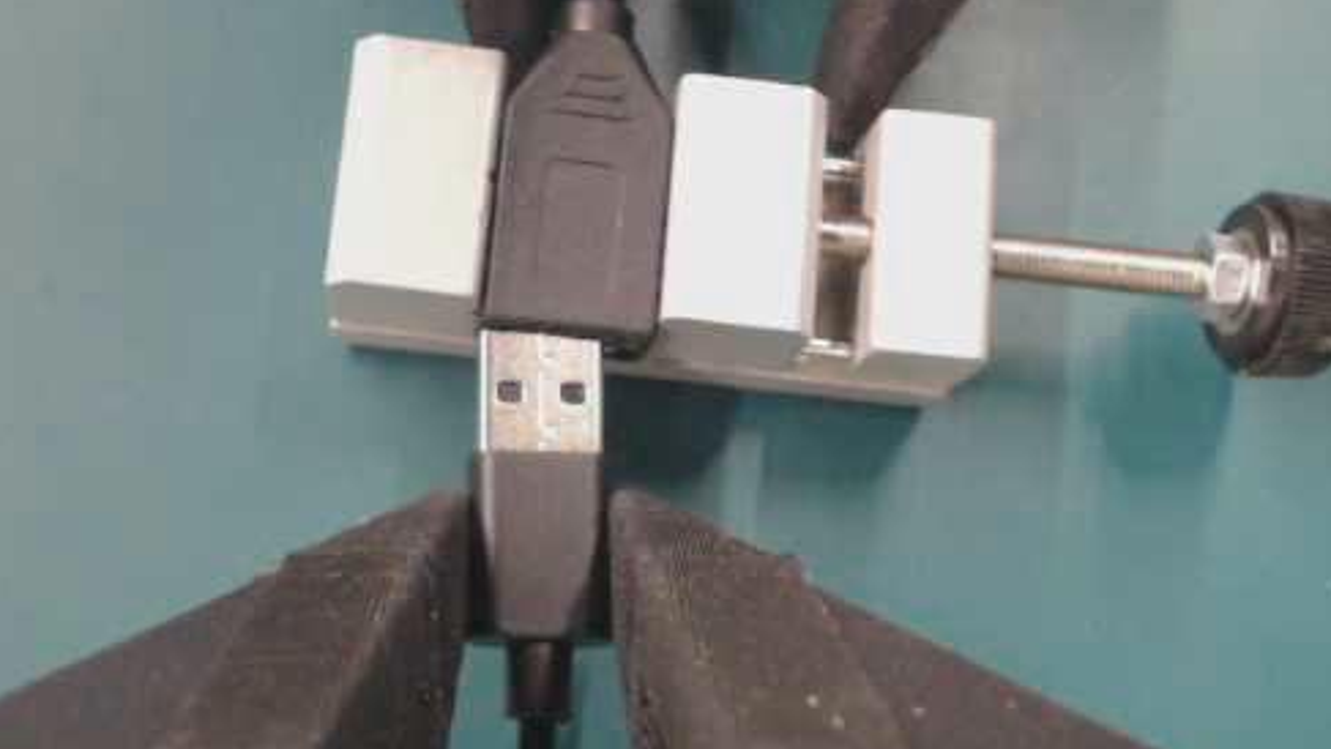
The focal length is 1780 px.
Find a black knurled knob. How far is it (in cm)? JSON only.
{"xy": [1291, 332], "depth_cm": 16.7}
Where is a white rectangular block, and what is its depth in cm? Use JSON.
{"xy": [922, 334], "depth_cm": 16.6}
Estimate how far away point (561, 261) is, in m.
0.161
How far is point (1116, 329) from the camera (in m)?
0.191
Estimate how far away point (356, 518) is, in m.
0.181
